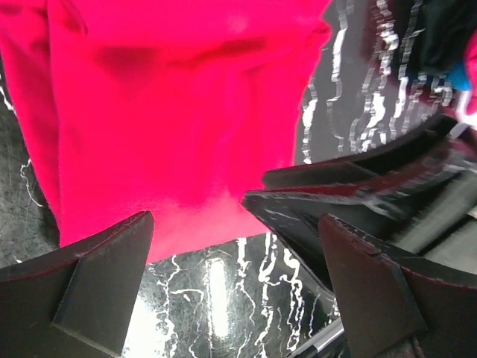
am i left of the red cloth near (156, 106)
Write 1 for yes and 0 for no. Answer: 0
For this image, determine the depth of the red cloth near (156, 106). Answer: approx. 0.19m
